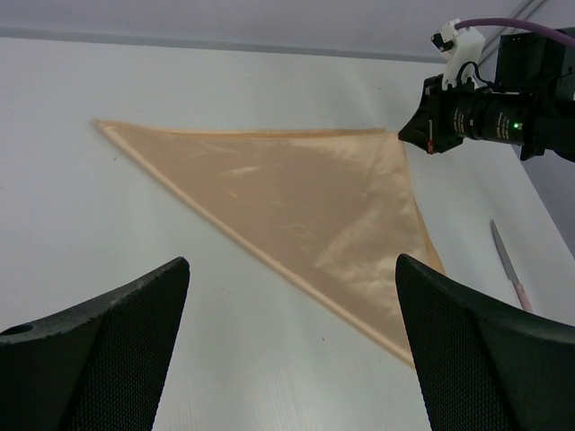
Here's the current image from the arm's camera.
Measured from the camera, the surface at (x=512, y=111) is 38.5 centimeters away.
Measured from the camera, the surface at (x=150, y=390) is 11.0 centimeters away.
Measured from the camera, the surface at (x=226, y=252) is 45.5 centimeters away.
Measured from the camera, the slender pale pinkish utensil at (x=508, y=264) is 60.8 centimeters away.
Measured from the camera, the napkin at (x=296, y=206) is 51.6 centimeters away.
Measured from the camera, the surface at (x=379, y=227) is 55.0 centimeters away.
